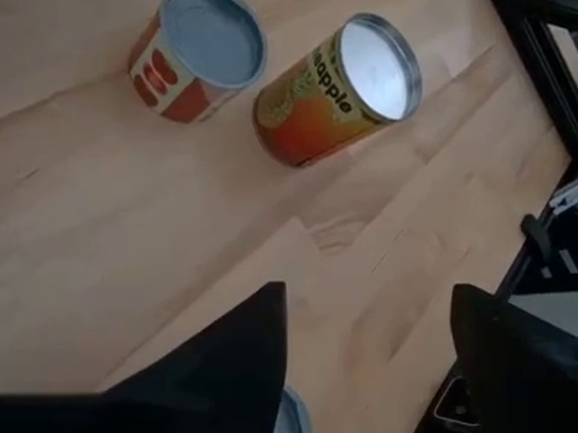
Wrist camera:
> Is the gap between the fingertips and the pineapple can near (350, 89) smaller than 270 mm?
yes
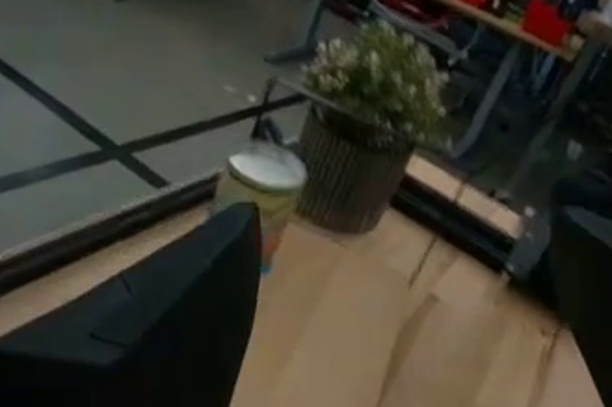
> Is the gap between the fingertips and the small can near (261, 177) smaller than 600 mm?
yes
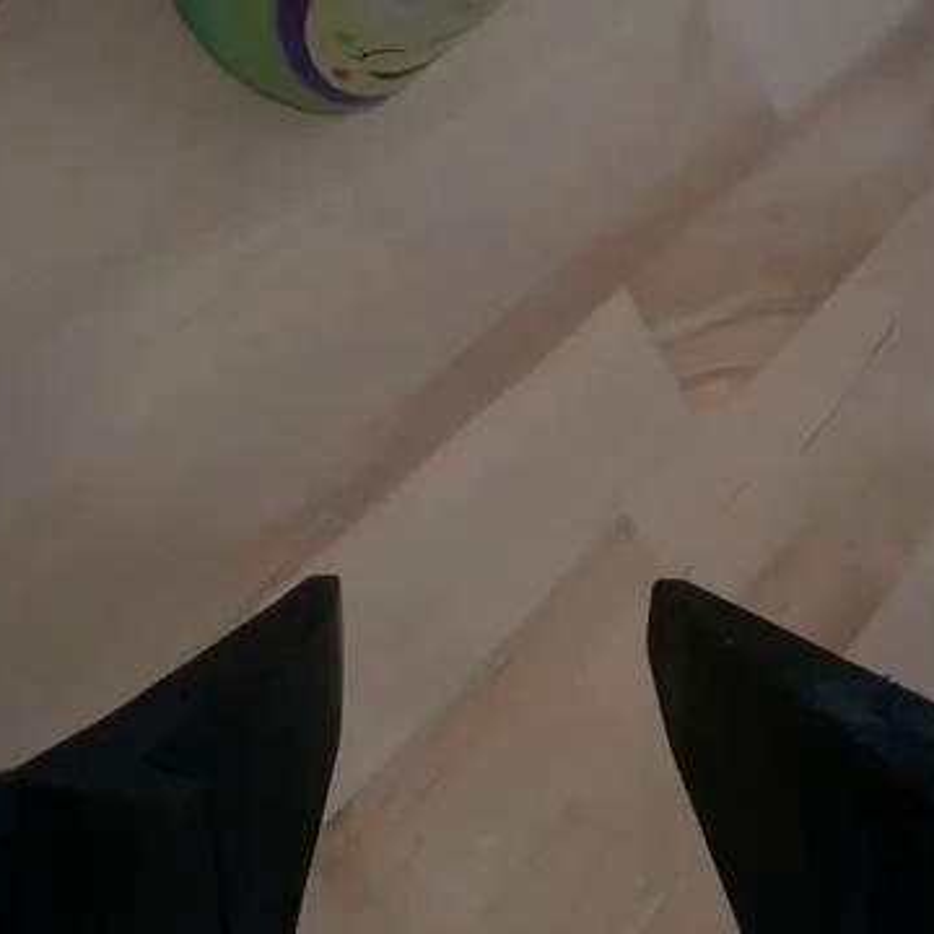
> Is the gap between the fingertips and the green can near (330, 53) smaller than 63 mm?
no
